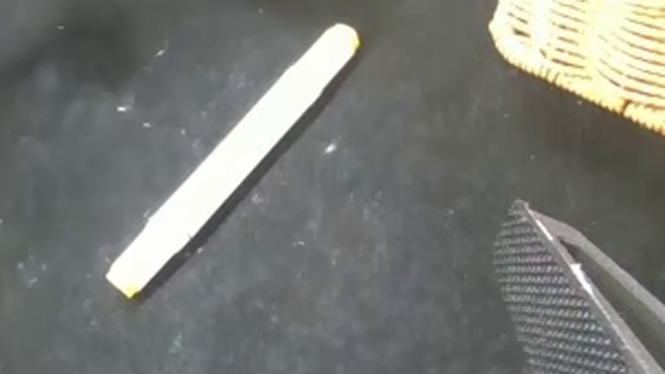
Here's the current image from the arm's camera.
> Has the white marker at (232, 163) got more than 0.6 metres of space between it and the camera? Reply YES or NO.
NO
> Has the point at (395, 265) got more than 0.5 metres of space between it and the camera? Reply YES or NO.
NO
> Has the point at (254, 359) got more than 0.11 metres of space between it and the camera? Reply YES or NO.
YES
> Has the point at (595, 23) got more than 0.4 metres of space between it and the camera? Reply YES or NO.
NO
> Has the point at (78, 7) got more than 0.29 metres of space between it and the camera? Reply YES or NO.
YES
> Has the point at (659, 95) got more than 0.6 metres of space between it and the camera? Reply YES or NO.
NO
